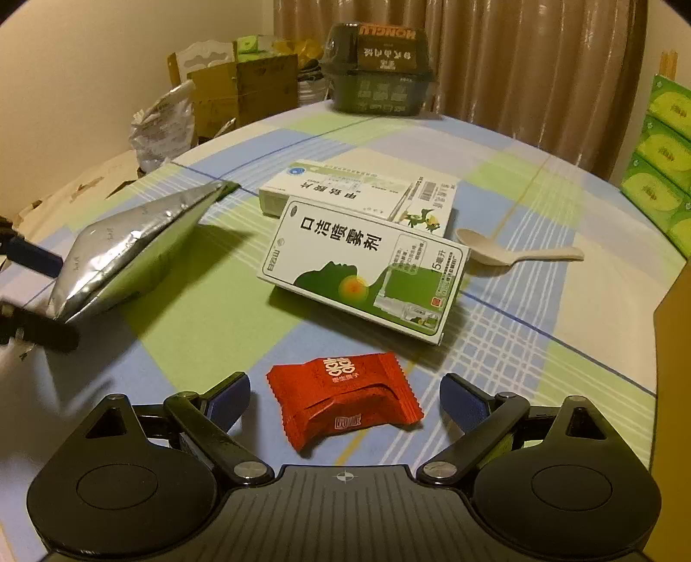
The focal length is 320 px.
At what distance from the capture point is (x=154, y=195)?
0.313 meters

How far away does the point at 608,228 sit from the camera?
0.964 feet

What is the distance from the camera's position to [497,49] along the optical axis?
2.971 feet

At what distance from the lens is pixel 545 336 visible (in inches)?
7.34

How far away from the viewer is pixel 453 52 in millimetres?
997

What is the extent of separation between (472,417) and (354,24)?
55.7 centimetres

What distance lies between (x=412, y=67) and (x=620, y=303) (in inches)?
18.19

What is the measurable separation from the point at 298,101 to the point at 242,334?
1.369 metres

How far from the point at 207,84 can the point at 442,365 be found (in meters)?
1.218

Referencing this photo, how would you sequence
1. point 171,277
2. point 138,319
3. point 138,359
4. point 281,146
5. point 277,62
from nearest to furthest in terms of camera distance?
point 138,359 → point 138,319 → point 171,277 → point 281,146 → point 277,62

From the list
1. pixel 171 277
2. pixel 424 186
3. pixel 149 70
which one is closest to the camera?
pixel 171 277

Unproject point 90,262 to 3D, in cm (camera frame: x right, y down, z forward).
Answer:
(-14.9, -2.1, 14.7)

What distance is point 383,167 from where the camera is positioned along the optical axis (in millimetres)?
347

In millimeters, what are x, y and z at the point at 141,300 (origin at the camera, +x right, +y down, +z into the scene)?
(-145, 2, 201)

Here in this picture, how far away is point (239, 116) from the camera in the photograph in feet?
3.126

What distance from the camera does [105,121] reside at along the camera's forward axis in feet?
3.456

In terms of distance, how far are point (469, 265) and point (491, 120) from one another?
4.234 ft

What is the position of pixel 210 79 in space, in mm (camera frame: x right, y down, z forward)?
(-471, -781, 893)

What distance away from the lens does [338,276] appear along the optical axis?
17.5 cm

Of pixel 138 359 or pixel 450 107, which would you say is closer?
pixel 138 359

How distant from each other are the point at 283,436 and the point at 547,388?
151 mm

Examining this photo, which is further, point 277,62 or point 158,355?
point 277,62

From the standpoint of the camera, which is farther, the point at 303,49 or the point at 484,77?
the point at 303,49
